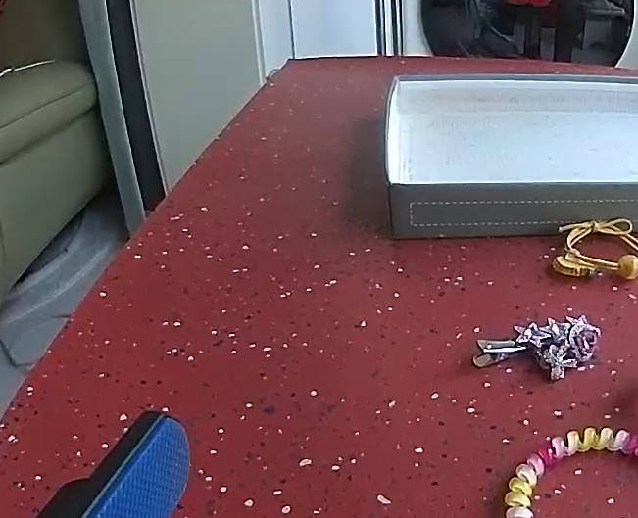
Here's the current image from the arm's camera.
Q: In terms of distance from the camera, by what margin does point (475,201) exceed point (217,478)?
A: About 10.1 cm.
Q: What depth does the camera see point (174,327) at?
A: About 31.8 cm.
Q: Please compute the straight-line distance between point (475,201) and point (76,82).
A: About 107.3 cm.
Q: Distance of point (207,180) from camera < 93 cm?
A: Yes.
